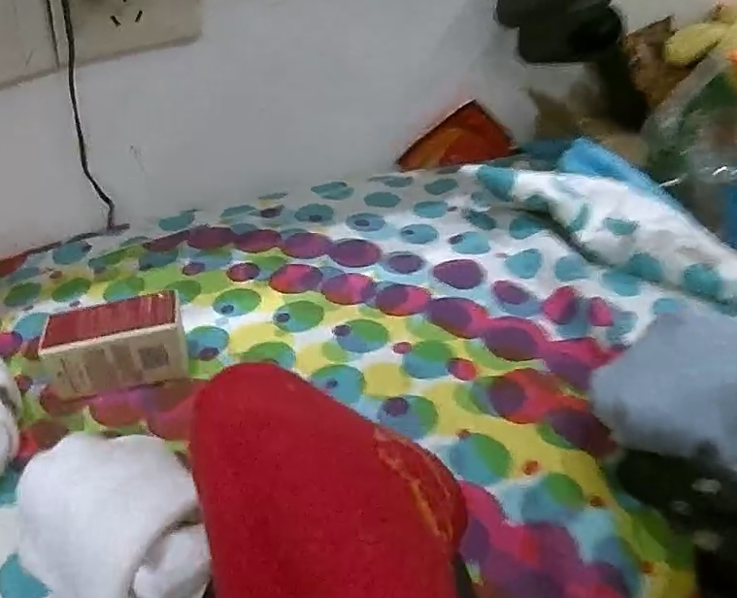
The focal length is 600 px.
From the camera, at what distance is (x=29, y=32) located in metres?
0.266

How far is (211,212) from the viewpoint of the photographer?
0.370 m

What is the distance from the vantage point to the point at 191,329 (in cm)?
27.1

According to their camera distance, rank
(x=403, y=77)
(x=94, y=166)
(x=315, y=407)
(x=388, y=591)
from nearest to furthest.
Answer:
(x=388, y=591)
(x=315, y=407)
(x=94, y=166)
(x=403, y=77)

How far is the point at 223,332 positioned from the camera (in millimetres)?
269

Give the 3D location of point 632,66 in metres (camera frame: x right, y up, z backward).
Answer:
(0.200, 0.185, -0.403)

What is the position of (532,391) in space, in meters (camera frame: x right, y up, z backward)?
(0.067, -0.036, -0.234)

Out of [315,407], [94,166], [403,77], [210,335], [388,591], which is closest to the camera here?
[388,591]

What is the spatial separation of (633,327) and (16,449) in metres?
0.281

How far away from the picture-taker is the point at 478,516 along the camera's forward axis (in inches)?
7.33

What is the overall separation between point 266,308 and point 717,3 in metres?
0.491

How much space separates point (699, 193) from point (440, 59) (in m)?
0.207

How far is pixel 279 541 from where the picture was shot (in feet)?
0.294

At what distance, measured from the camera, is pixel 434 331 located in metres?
0.266

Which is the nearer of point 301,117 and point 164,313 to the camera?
point 164,313

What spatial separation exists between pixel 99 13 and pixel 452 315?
0.249 m

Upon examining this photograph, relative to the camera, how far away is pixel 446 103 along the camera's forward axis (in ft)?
1.352

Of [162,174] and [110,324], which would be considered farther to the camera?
[162,174]

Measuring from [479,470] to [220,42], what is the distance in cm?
27.5

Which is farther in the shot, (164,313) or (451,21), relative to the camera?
(451,21)

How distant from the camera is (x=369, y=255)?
323 mm

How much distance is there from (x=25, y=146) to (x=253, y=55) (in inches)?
5.72

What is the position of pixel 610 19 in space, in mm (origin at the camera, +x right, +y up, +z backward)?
(157, 189, -340)
